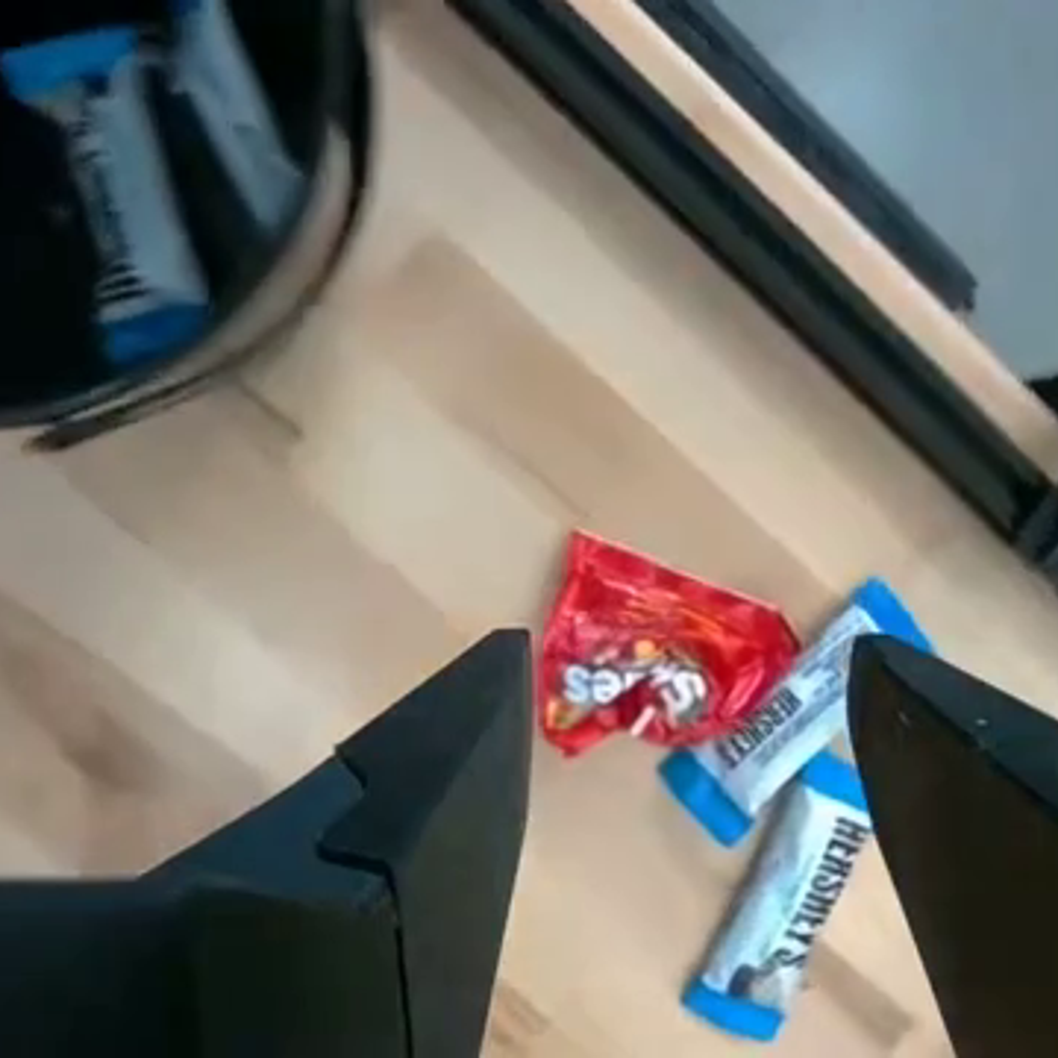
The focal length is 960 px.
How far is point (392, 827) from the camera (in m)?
0.06
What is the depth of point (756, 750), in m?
0.29
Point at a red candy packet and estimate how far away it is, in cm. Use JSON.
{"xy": [668, 650], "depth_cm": 29.3}
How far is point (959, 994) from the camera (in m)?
0.08
